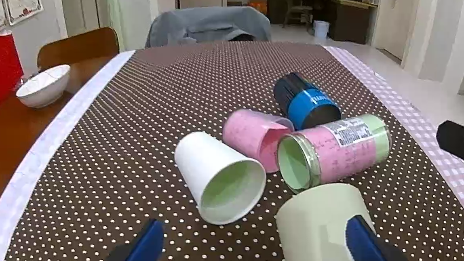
(1) Suppose two copies of the white bowl seen at column 45, row 87 slid sideways at the same speed in opposite directions. Which way, right or left, is the one that exits the photo first going?
Solution: left
(2) Turning the image 90 degrees clockwise, in which half would the white bowl seen at column 45, row 87 land, top or bottom?
Solution: top
